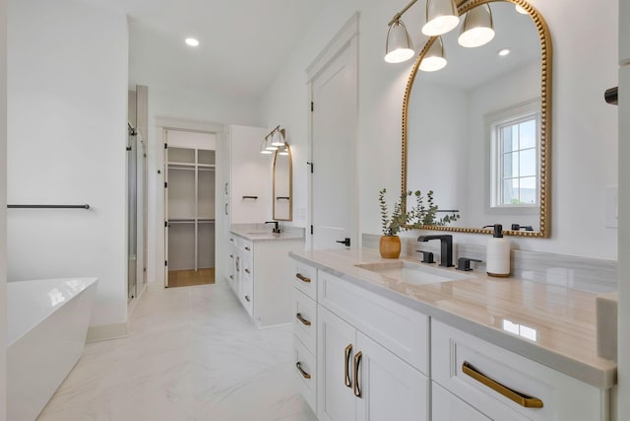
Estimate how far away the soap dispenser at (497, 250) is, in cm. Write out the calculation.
Endpoints: (498, 223), (498, 276)
Real size ~ 19.3 cm
Apparent size = 276 - 223 = 53 px
Focal length ~ 290 px
Depth = focal length * real size / apparent size = 290 * 19.3 / 53 = 105.6 cm
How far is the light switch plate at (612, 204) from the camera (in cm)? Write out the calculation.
Endpoints: (611, 185), (611, 228)
Real size ~ 12.1 cm
Apparent size = 228 - 185 = 43 px
Depth = focal length * real size / apparent size = 290 * 12.1 / 43 = 81.6 cm
